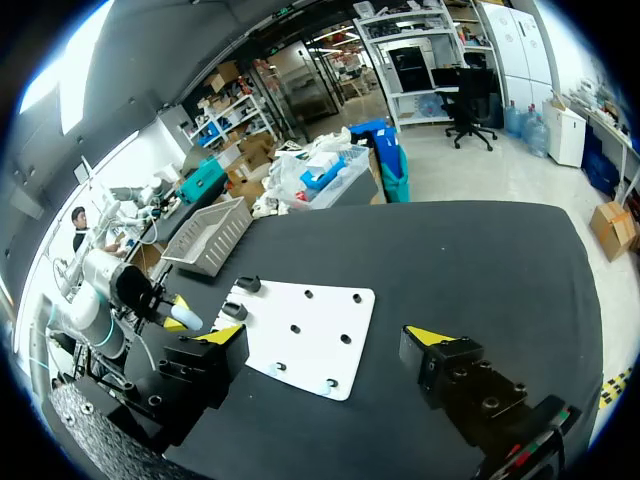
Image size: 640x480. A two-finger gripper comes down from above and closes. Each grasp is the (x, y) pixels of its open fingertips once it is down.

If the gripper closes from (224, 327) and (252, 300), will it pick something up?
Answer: No

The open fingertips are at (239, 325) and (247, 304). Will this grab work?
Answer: Yes

